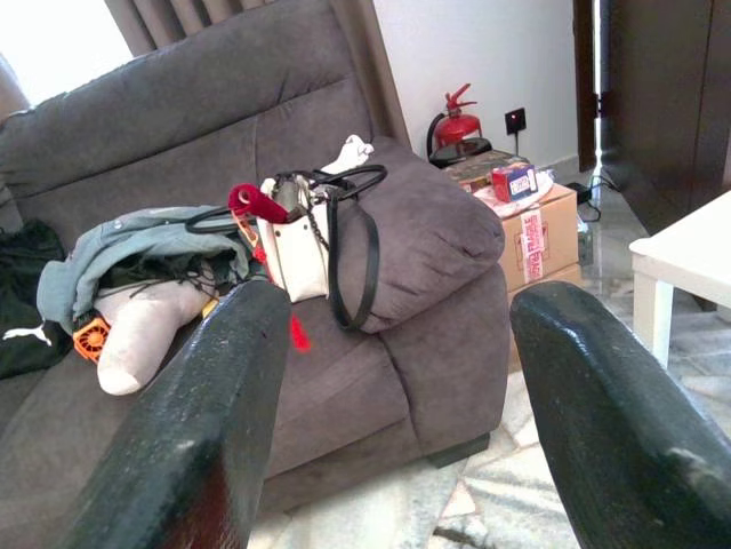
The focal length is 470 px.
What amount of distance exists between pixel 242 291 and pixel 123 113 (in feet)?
3.818

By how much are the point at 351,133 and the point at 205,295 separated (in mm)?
524

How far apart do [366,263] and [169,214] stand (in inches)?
18.26

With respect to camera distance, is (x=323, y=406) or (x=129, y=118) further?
(x=129, y=118)

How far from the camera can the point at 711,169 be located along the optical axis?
102.6 centimetres

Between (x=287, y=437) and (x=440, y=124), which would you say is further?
(x=440, y=124)

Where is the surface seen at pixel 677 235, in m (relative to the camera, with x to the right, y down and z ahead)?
(0.596, -0.081, 0.884)

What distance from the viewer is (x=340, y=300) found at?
793mm

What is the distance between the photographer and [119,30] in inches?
49.15

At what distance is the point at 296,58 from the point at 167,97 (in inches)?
12.23

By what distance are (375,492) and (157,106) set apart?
0.994 m

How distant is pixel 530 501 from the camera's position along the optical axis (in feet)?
2.925

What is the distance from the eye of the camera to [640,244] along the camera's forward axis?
35.25 inches

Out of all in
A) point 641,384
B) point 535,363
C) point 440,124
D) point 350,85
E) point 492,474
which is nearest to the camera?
point 641,384

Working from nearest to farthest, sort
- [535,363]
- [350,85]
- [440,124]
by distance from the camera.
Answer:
[535,363]
[350,85]
[440,124]

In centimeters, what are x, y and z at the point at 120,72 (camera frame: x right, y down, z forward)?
(-57.7, -47.7, 107.1)

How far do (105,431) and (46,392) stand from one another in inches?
8.37

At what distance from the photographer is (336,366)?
0.769m

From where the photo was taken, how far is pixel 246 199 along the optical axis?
593mm

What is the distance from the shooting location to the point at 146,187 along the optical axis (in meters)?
1.083

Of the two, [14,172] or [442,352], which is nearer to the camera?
[442,352]

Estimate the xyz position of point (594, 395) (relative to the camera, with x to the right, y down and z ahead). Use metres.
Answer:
(0.033, 0.017, 0.068)

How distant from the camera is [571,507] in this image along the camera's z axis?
3.03 inches
